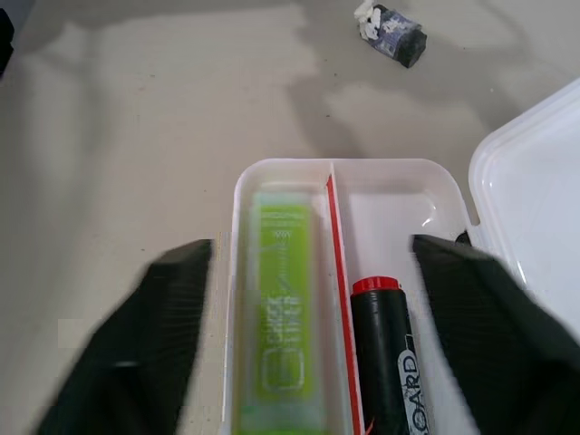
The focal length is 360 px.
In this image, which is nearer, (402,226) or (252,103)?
(402,226)

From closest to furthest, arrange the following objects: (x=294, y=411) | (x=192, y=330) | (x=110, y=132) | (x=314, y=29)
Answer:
(x=192, y=330), (x=294, y=411), (x=110, y=132), (x=314, y=29)

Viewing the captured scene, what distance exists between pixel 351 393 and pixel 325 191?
3.08 inches

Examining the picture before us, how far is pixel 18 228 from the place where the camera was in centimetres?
14.9

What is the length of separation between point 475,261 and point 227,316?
92 mm

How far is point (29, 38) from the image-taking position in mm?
201

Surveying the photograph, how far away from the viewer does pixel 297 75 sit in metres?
0.198

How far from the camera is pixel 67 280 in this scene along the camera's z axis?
139 mm

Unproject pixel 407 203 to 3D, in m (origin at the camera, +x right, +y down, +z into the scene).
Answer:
(0.053, -0.006, 0.155)

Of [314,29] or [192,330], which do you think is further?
[314,29]

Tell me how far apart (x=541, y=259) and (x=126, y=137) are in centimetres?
17.9

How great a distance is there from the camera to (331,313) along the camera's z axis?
132mm

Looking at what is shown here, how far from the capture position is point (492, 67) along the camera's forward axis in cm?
21.0

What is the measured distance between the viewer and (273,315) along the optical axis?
0.392ft

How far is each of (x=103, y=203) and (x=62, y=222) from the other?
1.8cm

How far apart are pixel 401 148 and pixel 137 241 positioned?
0.131 meters

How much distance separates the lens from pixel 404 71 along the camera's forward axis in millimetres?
206

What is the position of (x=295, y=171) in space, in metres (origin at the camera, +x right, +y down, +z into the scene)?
(0.004, -0.019, 0.146)

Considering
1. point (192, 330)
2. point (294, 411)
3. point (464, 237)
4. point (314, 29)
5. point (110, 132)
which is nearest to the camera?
point (192, 330)

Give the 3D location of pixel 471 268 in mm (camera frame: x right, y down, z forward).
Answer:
(39, 11, 75)

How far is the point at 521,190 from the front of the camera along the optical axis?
127mm

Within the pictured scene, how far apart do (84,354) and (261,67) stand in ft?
0.576

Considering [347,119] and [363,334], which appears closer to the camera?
[363,334]
